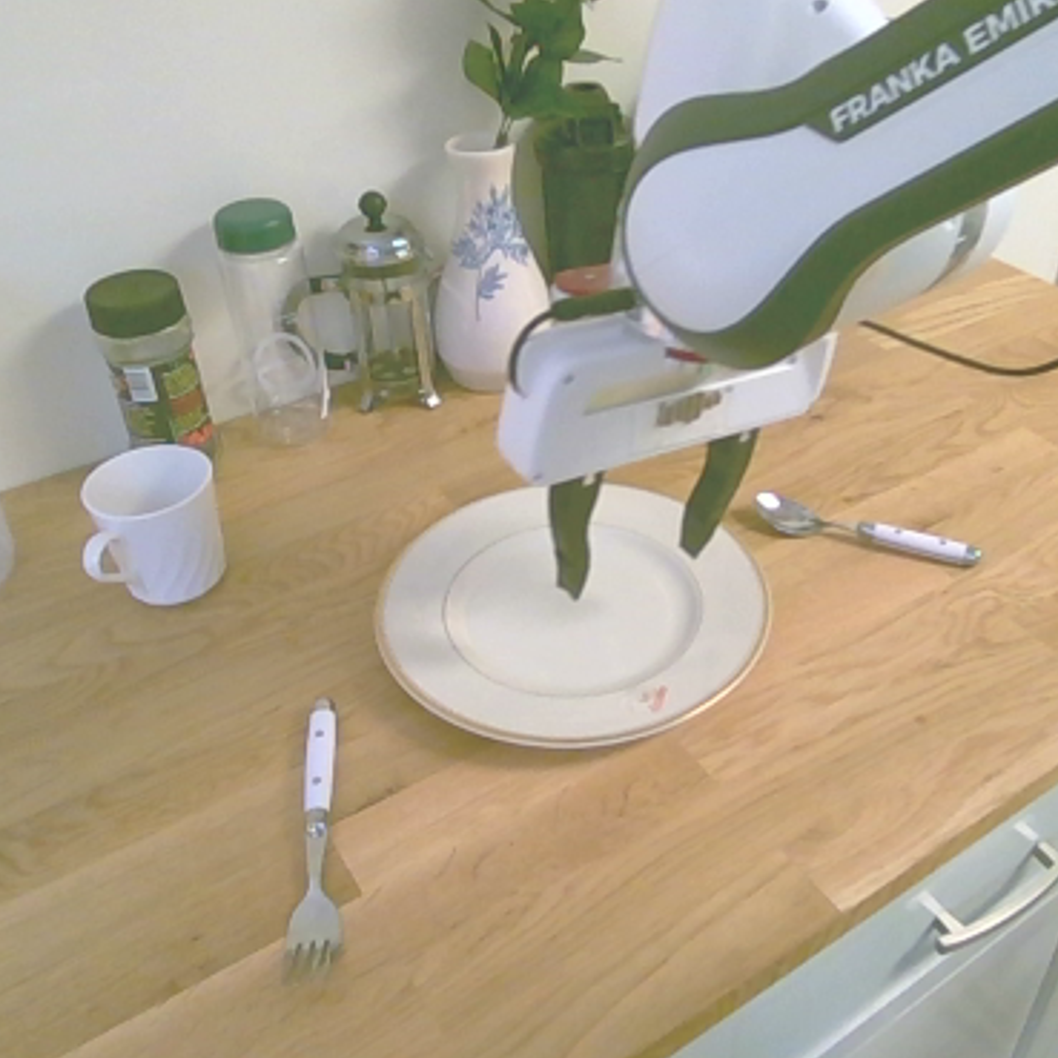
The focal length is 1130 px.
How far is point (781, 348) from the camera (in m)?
0.409
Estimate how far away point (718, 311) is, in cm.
40.4
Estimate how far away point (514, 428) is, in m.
0.567
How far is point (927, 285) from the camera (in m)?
0.454
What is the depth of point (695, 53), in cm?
47.7
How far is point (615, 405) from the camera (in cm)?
56.9
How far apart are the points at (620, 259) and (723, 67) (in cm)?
11.1
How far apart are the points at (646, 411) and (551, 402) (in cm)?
6.2
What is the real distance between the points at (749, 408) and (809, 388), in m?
0.044
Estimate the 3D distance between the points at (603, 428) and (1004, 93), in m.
0.284
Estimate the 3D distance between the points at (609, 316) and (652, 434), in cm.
7.6
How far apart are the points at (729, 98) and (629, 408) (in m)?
0.209
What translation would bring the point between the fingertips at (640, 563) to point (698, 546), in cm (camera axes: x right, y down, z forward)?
3.6, -1.0, 1.4
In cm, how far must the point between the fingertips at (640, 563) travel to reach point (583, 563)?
5.9
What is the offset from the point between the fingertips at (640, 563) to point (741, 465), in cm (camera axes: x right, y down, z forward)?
5.8, -5.9, -2.1
